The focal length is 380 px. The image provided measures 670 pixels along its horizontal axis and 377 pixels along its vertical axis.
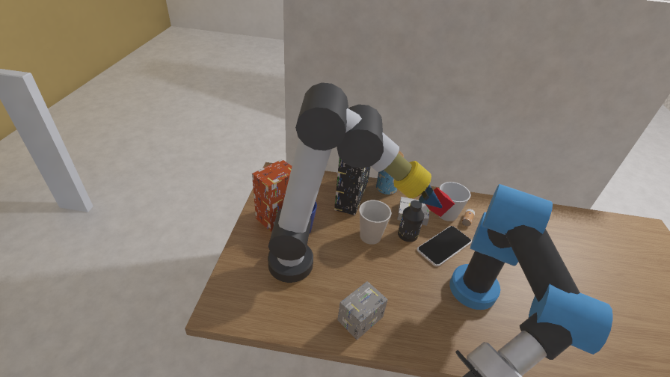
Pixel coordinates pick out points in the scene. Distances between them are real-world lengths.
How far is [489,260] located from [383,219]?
0.973ft

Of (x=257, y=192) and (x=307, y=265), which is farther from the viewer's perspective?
(x=257, y=192)

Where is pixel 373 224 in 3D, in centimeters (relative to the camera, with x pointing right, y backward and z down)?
(9.6, -95.6, 9.1)

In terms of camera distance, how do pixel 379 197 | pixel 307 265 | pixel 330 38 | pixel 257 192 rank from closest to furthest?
pixel 307 265, pixel 257 192, pixel 379 197, pixel 330 38

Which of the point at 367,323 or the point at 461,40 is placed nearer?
the point at 367,323

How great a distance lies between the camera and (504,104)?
133.8cm

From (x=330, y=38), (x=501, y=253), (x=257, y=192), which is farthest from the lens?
(x=330, y=38)

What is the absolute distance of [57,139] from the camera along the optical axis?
1.822 m

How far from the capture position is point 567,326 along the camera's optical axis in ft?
1.939

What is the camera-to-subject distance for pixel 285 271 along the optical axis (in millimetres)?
890

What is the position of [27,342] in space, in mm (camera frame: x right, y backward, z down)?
(-1240, -1541, 622)

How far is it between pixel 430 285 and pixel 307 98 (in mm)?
554

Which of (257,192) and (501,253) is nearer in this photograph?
(501,253)

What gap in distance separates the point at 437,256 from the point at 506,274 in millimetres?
178

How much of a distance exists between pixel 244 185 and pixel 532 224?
75.92 inches

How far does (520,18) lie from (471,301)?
861 millimetres

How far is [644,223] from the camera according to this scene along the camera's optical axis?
3.807 feet

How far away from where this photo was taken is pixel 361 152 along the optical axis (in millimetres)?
693

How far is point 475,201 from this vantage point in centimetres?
118.2

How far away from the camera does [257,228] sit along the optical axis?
1.034 m

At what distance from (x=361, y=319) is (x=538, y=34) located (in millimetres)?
1021

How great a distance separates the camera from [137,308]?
1.689 m

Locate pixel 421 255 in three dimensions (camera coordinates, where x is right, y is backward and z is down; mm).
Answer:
(226, -1002, 175)
